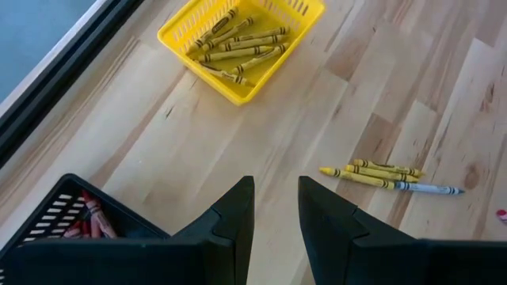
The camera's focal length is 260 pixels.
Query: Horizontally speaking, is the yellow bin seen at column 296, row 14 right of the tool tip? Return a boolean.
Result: true
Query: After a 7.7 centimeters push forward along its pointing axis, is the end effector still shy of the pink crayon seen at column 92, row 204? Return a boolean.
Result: true
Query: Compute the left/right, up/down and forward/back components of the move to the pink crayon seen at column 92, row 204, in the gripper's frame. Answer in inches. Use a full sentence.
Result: The TCP reaches the pink crayon seen at column 92, row 204 after a tool-frame translation of 6.4 inches left, 3.1 inches down and 4.2 inches forward.
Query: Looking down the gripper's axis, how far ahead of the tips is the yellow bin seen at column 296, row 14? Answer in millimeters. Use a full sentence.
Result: Along where the gripper points, the separation between its tips and the yellow bin seen at column 296, row 14 is 247 millimeters.
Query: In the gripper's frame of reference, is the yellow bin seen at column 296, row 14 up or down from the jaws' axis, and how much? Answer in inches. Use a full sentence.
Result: The gripper's vertical error to the yellow bin seen at column 296, row 14, expressed in its own frame, is 3.8 inches up.
